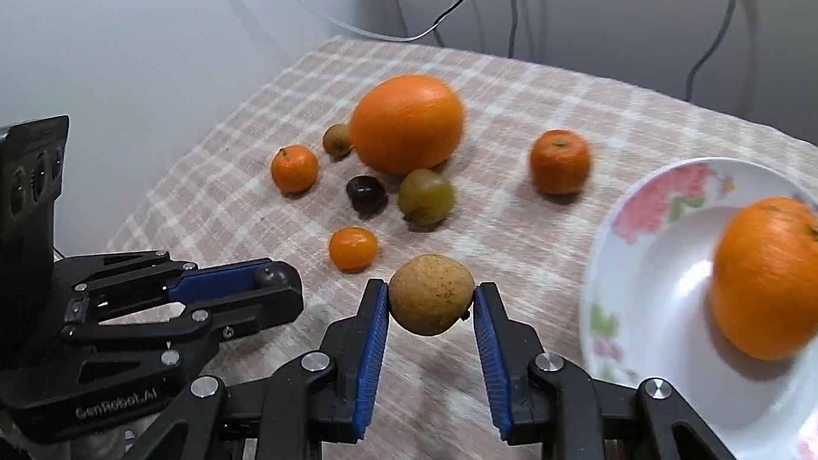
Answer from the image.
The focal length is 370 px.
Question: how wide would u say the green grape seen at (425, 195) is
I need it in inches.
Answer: Around 1.3in.

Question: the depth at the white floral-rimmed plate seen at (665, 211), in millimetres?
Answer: Around 158mm.

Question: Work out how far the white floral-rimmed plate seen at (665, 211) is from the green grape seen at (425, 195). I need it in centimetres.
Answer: Around 13.0cm.

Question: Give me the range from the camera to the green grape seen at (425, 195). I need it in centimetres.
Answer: Around 20.6cm.

